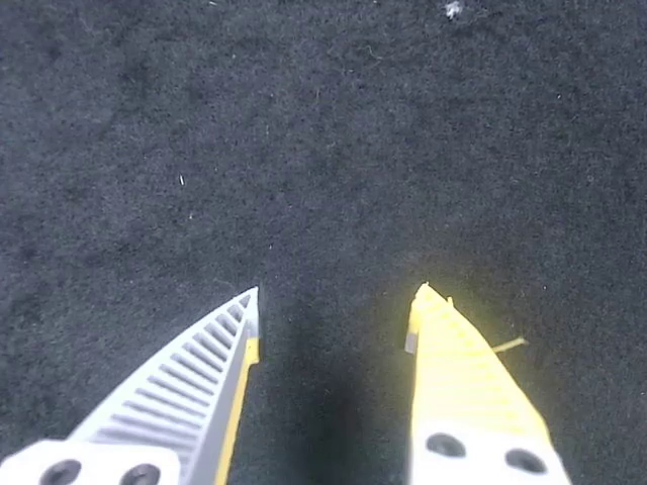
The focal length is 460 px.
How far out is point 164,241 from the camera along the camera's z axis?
0.154 metres

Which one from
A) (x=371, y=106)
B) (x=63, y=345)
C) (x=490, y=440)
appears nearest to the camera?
(x=490, y=440)

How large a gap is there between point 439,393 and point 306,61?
12.5cm

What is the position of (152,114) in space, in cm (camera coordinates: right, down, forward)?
(-5.5, -4.2, 15.7)

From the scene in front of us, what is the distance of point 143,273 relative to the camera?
0.152 meters

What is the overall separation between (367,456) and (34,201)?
0.459 feet

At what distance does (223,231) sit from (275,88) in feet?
0.180

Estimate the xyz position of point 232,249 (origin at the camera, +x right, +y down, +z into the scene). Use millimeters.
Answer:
(-28, 4, 158)

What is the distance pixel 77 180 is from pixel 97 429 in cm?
9.6

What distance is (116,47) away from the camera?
6.17 inches

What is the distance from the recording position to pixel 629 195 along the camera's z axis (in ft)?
0.614

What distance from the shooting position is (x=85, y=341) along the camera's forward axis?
0.485 feet

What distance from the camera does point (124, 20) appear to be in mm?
158

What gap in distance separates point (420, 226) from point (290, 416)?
0.268ft

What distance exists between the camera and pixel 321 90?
0.552ft

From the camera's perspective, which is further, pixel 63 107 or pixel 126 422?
pixel 63 107

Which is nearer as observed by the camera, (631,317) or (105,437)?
(105,437)

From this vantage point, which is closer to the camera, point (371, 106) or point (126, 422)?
point (126, 422)

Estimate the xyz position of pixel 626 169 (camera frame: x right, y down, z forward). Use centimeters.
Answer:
(12.8, -2.8, 18.8)

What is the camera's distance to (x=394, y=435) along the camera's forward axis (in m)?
0.163

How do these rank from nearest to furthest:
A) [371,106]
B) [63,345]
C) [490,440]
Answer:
[490,440]
[63,345]
[371,106]

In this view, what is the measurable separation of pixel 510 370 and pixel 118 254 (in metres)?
0.146

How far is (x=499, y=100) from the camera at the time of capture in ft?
0.593
